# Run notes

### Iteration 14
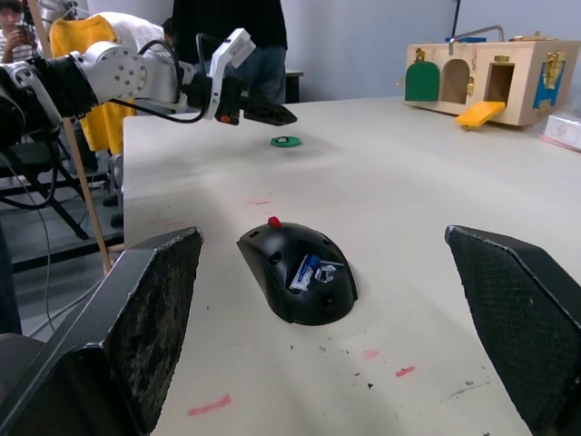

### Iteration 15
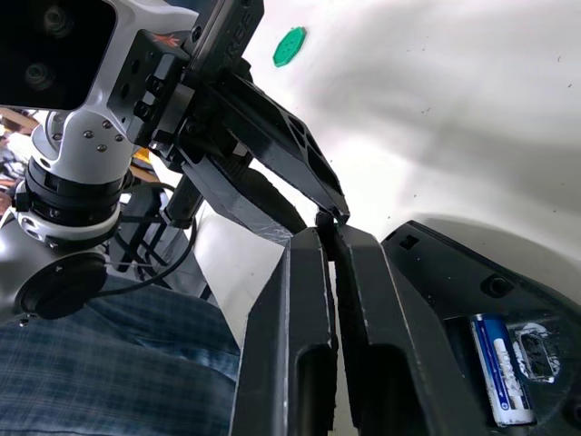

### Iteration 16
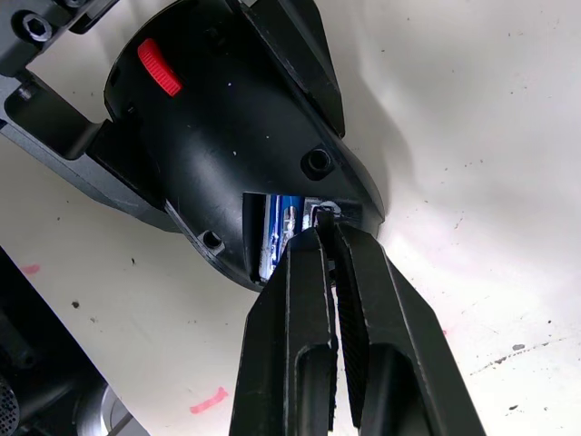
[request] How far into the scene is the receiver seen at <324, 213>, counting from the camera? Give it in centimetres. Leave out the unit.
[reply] 10.5
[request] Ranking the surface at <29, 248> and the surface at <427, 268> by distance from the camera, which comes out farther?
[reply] surface at <29, 248>
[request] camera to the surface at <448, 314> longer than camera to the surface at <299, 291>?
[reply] Yes.
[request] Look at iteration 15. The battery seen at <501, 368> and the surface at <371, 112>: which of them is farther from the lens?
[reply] surface at <371, 112>
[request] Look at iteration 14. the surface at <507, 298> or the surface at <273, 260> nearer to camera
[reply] surface at <507, 298>
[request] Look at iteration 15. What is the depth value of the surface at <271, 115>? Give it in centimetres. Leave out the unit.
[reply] 11.7
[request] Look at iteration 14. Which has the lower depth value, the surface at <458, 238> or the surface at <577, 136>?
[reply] surface at <458, 238>
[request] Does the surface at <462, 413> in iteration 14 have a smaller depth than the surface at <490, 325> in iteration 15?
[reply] No.
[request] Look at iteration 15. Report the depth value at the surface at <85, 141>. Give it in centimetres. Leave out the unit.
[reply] 20.3
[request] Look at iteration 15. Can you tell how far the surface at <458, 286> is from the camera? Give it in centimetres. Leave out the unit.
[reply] 13.7
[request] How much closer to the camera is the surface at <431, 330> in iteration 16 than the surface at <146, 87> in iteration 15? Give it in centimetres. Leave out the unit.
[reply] 6.5
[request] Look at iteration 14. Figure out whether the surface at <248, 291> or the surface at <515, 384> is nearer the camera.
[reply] surface at <515, 384>
